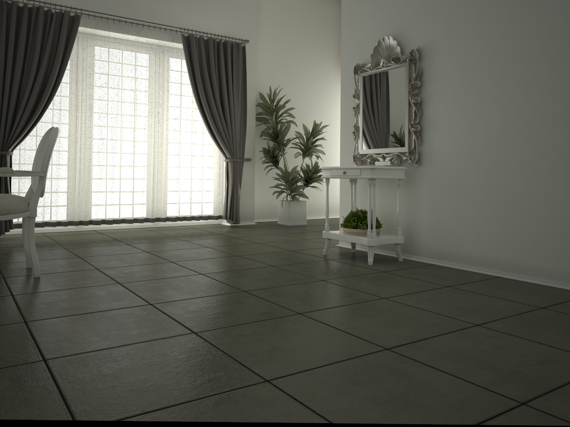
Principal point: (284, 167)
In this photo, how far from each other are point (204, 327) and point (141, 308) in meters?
0.49

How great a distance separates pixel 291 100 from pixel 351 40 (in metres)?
3.13

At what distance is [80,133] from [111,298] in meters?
3.58

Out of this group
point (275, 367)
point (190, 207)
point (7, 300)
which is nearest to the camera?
point (275, 367)

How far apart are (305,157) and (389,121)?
3.09 metres

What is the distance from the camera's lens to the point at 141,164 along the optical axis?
248 inches

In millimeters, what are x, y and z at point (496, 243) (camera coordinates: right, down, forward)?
(1559, 567, 3627)

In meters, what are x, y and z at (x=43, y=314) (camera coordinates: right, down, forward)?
(-1.22, 0.74, 2.47)

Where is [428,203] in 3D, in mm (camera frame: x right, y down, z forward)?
(1211, 305, 4152)

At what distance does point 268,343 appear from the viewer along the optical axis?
2.09 m

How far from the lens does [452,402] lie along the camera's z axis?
1.56 meters

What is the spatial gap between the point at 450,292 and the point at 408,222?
1.30 meters

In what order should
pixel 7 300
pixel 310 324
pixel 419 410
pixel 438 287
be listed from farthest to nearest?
pixel 438 287 → pixel 7 300 → pixel 310 324 → pixel 419 410

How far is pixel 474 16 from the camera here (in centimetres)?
382

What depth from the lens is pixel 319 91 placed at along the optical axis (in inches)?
331

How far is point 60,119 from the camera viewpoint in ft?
18.8

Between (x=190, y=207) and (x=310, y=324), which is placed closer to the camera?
(x=310, y=324)

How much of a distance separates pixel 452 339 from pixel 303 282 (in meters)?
1.30

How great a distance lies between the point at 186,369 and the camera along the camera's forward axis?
1798 mm

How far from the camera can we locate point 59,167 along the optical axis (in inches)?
228

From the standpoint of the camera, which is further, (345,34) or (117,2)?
(117,2)

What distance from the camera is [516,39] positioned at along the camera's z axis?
139 inches
